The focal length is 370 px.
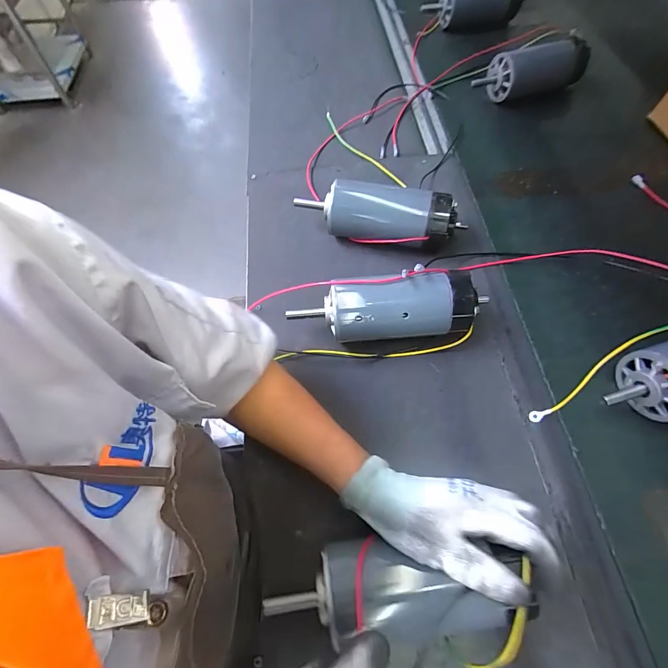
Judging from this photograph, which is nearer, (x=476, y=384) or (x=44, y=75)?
(x=476, y=384)

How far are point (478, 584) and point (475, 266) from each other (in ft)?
1.20

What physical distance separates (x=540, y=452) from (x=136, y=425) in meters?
0.38

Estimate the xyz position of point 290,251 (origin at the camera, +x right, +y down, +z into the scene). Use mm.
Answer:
(-67, -125, 559)

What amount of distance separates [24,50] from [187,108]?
801 mm

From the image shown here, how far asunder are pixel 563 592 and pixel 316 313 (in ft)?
1.15

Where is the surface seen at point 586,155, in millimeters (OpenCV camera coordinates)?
(414, -292, 602)

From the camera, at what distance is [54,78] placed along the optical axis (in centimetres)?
188.1

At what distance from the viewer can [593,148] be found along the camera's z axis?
60.7 centimetres

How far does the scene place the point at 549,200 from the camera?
55.3cm

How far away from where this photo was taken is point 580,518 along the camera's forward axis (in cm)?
35.3

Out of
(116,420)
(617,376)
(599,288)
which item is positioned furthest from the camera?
(599,288)

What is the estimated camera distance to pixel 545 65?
635mm

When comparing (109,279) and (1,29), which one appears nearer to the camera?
(109,279)

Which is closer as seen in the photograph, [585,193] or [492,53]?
[585,193]

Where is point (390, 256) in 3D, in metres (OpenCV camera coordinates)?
(0.079, -0.108, 0.514)

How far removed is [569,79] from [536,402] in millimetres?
634

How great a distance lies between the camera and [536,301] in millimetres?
470

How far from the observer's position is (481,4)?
75.5cm

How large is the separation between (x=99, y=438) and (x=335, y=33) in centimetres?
86.3

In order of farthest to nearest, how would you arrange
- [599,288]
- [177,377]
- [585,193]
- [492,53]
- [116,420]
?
[492,53], [585,193], [599,288], [177,377], [116,420]

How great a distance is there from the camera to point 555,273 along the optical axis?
1.608 feet

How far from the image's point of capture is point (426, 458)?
39.5 cm
